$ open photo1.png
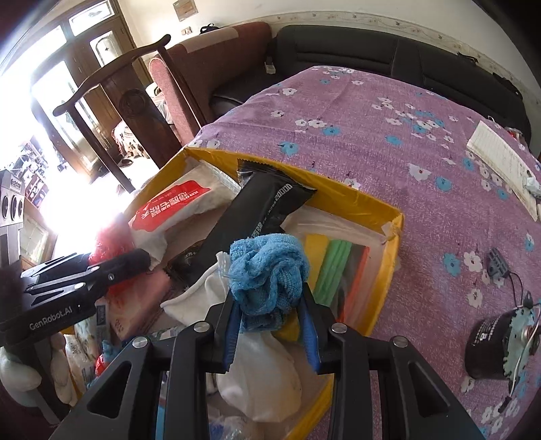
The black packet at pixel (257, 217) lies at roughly 14.7 cm from the camera.
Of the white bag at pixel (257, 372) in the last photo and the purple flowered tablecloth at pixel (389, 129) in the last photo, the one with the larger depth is the purple flowered tablecloth.
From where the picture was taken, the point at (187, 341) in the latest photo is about 6.7 cm away.
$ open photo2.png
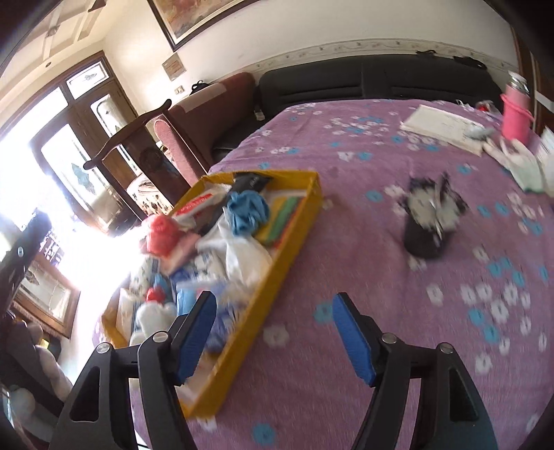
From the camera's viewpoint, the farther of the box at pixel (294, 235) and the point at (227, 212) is the point at (227, 212).
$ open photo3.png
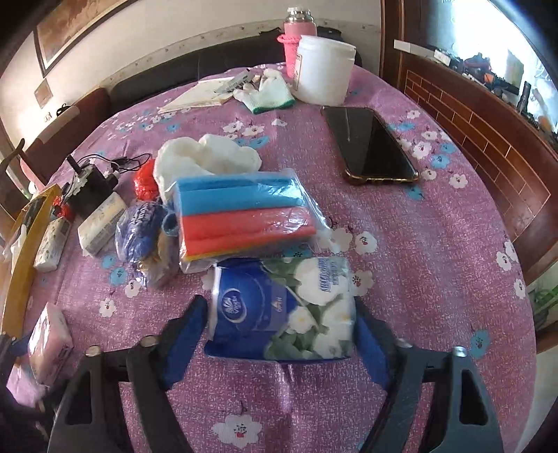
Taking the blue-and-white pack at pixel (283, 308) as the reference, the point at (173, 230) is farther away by 2.3 cm.
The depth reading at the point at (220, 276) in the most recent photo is 11.3 cm.
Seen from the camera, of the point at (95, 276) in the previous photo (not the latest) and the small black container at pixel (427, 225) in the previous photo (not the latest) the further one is the point at (95, 276) in the previous photo (not the latest).
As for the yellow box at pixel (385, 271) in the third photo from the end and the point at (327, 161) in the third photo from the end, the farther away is the point at (327, 161) in the third photo from the end.
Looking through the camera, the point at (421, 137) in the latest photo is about 18.5 cm away.
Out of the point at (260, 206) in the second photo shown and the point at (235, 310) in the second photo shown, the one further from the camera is the point at (260, 206) in the second photo shown.
